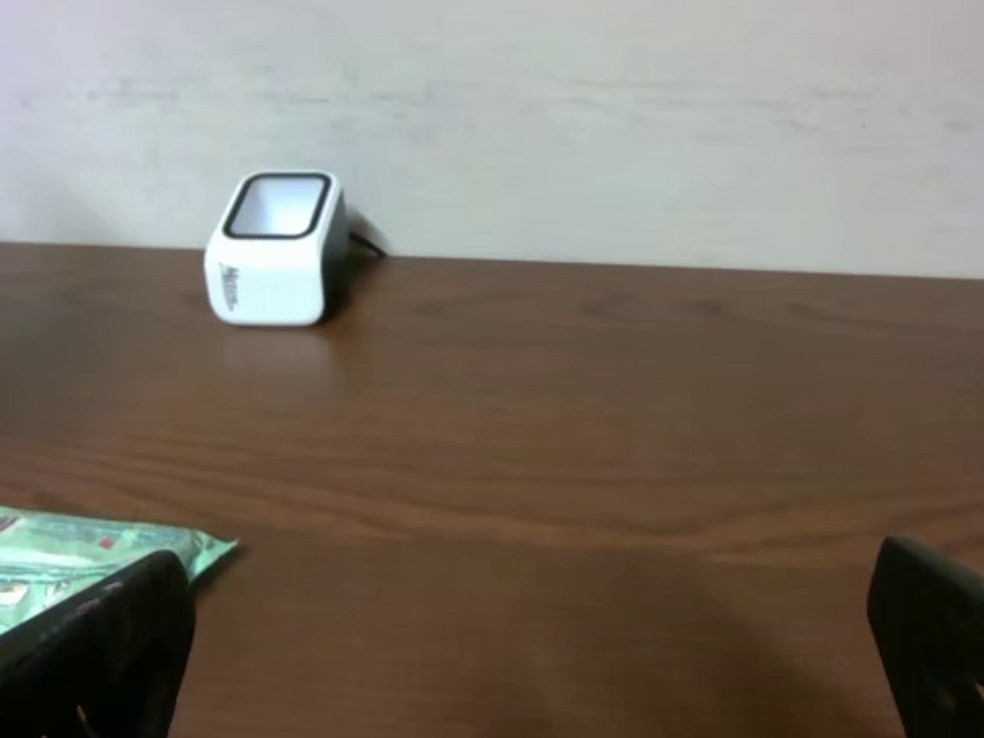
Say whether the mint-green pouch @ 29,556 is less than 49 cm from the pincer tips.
yes
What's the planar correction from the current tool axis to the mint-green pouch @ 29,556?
20.4 cm to the left, 11.5 cm down
